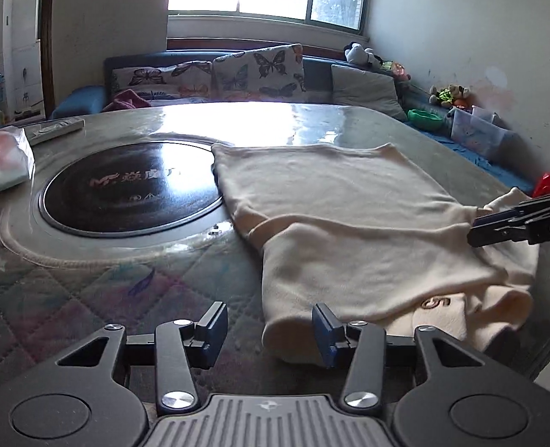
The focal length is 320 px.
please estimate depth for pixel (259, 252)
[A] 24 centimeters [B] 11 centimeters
A
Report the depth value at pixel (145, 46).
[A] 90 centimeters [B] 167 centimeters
B
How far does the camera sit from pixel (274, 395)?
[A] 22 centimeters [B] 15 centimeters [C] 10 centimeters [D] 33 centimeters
B
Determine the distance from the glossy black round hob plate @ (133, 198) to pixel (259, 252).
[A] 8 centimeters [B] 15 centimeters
B
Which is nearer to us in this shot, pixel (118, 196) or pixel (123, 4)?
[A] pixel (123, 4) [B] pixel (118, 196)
B
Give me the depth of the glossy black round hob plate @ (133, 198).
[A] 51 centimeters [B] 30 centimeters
B
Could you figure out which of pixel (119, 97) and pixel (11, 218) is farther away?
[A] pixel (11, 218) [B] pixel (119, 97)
B
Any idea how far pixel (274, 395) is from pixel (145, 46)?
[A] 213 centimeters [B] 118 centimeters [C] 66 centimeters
A
